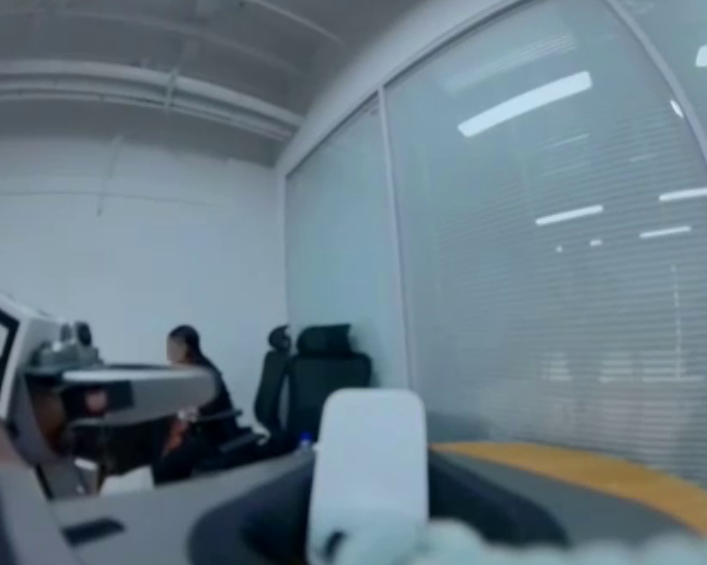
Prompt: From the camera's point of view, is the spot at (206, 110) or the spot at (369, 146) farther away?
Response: The farther one is the spot at (206, 110).

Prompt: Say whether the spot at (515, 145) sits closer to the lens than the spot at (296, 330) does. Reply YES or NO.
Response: YES.

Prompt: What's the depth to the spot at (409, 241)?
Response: The camera is 1.05 m from the spot at (409, 241).

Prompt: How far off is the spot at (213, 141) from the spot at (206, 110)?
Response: About 0.40 m.

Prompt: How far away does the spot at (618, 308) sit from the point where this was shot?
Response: It's 0.46 m away.

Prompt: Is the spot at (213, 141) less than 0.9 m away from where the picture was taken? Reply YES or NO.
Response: NO.

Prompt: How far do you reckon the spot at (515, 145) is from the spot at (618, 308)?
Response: Roughly 0.59 m in a straight line.

